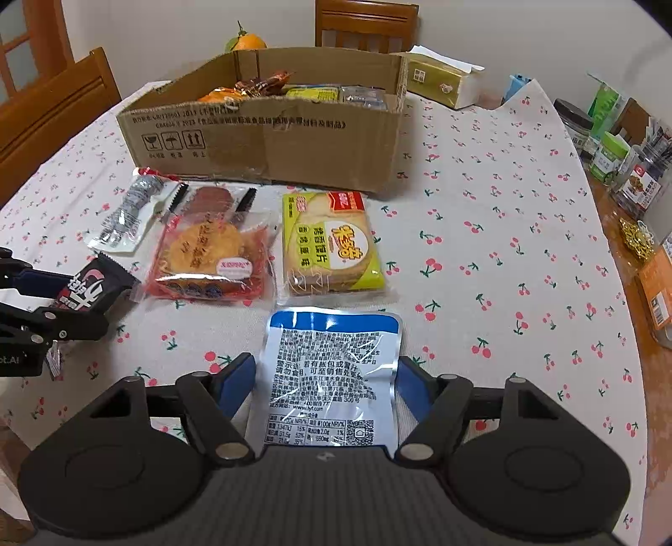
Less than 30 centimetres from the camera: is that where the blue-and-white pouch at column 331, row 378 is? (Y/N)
Y
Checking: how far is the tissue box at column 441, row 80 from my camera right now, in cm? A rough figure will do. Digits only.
36
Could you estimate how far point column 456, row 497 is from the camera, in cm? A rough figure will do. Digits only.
4
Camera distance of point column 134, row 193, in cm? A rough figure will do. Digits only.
22
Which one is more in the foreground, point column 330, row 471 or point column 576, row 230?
point column 330, row 471
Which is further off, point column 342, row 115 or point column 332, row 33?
point column 332, row 33
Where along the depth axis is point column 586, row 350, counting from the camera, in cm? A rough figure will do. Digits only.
17
